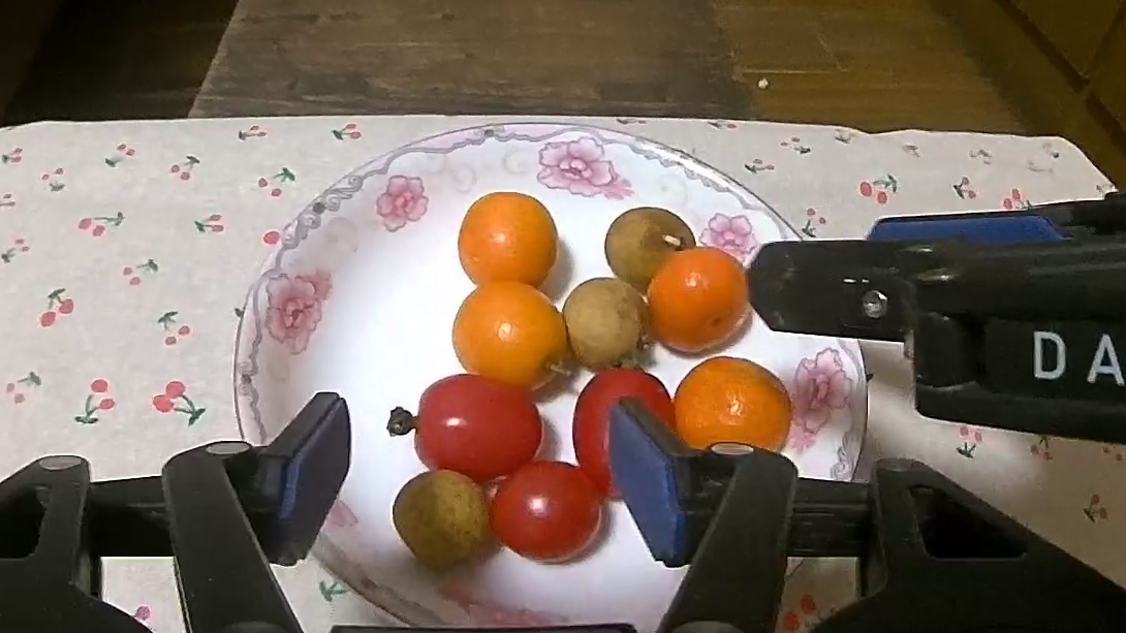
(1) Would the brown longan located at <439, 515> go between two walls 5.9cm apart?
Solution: Yes
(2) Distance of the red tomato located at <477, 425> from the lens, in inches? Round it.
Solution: 8
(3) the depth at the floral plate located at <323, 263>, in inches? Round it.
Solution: 10
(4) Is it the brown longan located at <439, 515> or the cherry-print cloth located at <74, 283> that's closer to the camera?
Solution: brown longan
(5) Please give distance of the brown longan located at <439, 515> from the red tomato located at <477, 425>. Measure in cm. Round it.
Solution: 3
